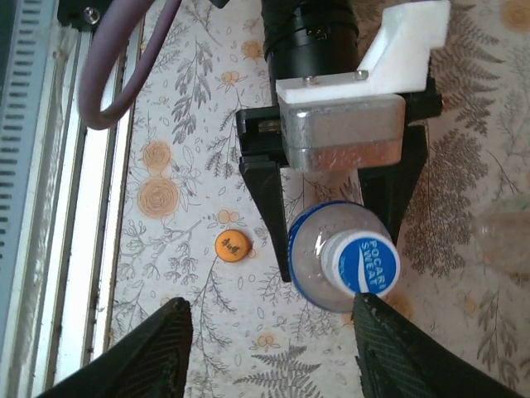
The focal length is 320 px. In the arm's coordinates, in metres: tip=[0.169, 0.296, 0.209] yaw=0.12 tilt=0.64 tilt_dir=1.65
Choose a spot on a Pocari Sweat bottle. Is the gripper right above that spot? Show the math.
Pocari Sweat bottle: at (317, 278)
Spot straight below the gripper: (264, 274)
Gap right in the picture ≈ 0.025 m
Gap up in the picture ≈ 0.005 m
Picture right, in the arm's axes = (cos(yaw), sin(yaw)) = (cos(0.12), sin(0.12)) = (0.993, 0.120)
Picture up, in the arm's axes = (-sin(yaw), cos(yaw)) = (-0.120, 0.993)
Move = gap right × picture right + gap up × picture up = 0.025 × (0.993, 0.120) + 0.005 × (-0.120, 0.993) = (0.024, 0.008) m
Goal = tip + move = (0.169, 0.296) + (0.024, 0.008) = (0.193, 0.304) m
Distance to move = √(0.024² + 0.008²) = 0.025 m
Lined up (within 0.02 m)? 0.025 ≥ 0.02, so no
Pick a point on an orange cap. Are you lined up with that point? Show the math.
Orange cap: at (233, 245)
Spot straight below the gripper: (264, 274)
Gap right in the picture ≈ -0.027 m
Gap up in the picture ≈ 0.026 m
Picture right, in the arm's axes = (cos(yaw), sin(yaw)) = (cos(0.12), sin(0.12)) = (0.993, 0.120)
Picture up, in the arm's axes = (-sin(yaw), cos(yaw)) = (-0.120, 0.993)
Move = gap right × picture right + gap up × picture up = -0.027 × (0.993, 0.120) + 0.026 × (-0.120, 0.993) = (-0.030, 0.023) m
Goal = tip + move = (0.169, 0.296) + (-0.030, 0.023) = (0.139, 0.319) m
Distance to move = √((-0.030)² + 0.023²) = 0.038 m
Lined up (within 0.02 m)? 0.038 ≥ 0.02, so no
